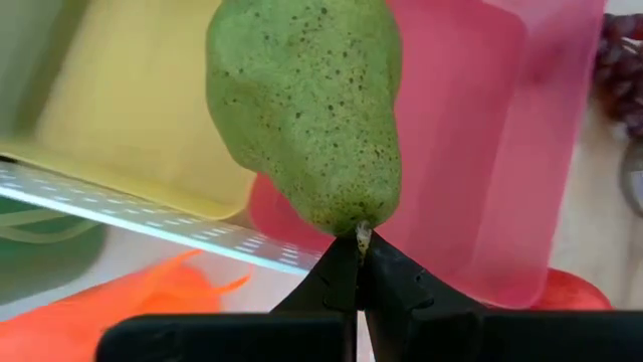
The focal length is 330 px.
Would you say pixel (330, 174) or pixel (468, 63) is farther from the camera? Format: JSON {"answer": "pixel (468, 63)"}
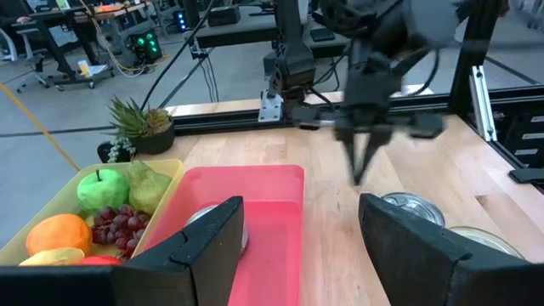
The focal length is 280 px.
Would you say pixel (250, 172) or pixel (264, 19) is farther from the camera? Format: JSON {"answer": "pixel (264, 19)"}
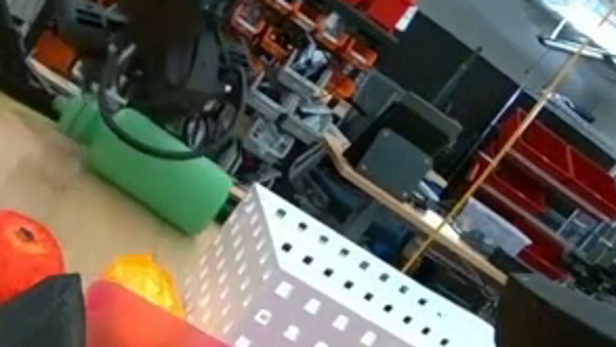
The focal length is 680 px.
Would you say pixel (299, 144) or pixel (537, 30) is farther from the camera? Format: JSON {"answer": "pixel (537, 30)"}
